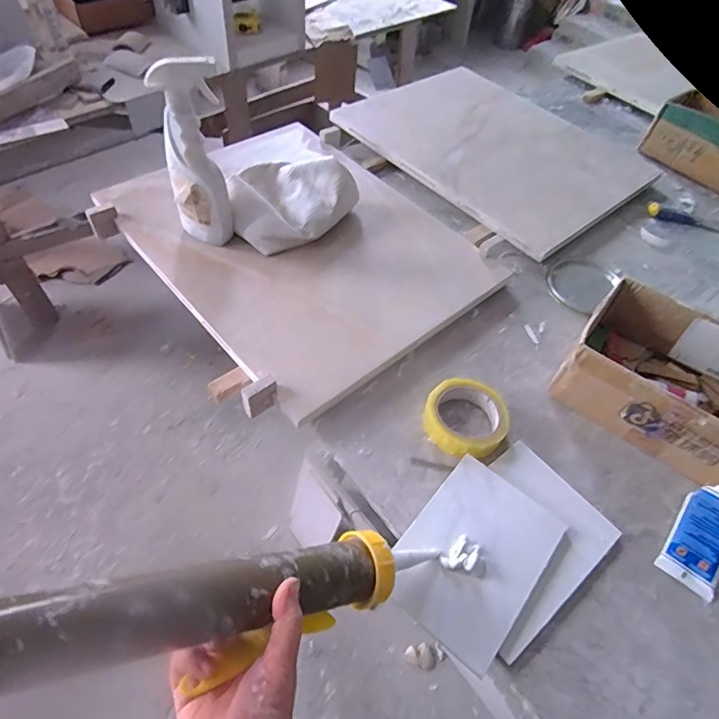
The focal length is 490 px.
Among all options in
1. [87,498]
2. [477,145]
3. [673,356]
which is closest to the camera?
[673,356]

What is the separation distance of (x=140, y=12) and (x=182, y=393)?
119.6 cm

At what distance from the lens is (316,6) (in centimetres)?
176.5

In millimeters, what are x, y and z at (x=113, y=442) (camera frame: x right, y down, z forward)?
(-752, 253, 1491)

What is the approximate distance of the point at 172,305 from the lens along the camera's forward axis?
179.9 centimetres

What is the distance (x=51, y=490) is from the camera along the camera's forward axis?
54.31 inches

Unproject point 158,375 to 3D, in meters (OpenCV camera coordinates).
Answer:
(-0.676, 0.052, 1.647)

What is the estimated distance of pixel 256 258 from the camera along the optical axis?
75.6 centimetres

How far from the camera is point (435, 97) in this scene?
1083 mm

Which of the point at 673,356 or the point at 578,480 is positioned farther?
the point at 673,356

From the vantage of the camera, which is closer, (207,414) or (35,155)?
(207,414)

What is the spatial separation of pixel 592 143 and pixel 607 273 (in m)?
0.396

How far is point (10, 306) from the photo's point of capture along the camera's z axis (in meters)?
1.727

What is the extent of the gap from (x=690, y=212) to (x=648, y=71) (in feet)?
2.104

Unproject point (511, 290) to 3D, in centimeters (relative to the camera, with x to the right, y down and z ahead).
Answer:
(24.5, -11.1, 78.7)

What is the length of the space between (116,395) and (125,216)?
0.966 metres

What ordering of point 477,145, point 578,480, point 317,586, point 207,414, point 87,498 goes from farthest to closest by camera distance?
point 207,414
point 87,498
point 477,145
point 578,480
point 317,586

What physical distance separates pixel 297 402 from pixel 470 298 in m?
0.301

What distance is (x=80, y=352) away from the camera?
1.685m

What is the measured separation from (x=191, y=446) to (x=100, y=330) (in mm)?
598

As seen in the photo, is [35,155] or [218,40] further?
[35,155]

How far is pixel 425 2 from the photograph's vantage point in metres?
1.895

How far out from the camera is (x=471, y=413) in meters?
0.649
